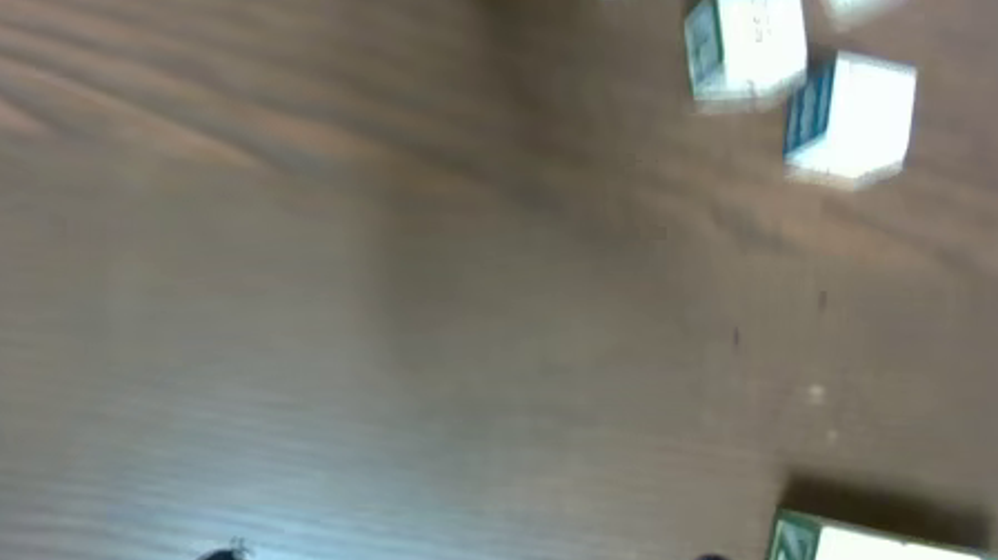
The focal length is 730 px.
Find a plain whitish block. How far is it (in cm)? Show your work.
Position in the image: (854, 101)
Opposite edges: (790, 110), (909, 130)
Size in the image = √((909 − 790)² + (130 − 110)²) = 121 px
Actual size ≈ 4.0 cm
Depth = focal length × actual size / size in the image = 730 × 4.0 / 121 = 24.1 cm
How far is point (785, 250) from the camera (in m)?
0.268
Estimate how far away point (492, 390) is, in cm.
25.2
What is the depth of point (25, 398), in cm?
23.3
